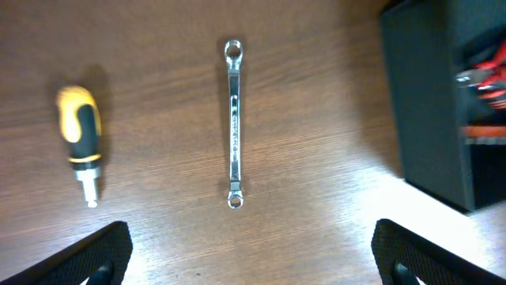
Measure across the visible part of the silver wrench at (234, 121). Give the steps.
True size ~ 17.2 cm
Edge pixels: (234, 39), (234, 208)
Size in the image = 208 - 39 = 169 px
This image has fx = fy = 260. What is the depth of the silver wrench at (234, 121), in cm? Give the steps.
Distance = focal length * true size / size in the image = 260 * 17.2 / 169 = 26.5 cm
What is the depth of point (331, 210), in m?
0.29
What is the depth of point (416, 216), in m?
0.30
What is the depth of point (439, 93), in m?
0.20
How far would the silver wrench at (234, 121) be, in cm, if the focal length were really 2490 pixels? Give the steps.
Distance = focal length * true size / size in the image = 2490 * 17.2 / 169 = 253.4 cm
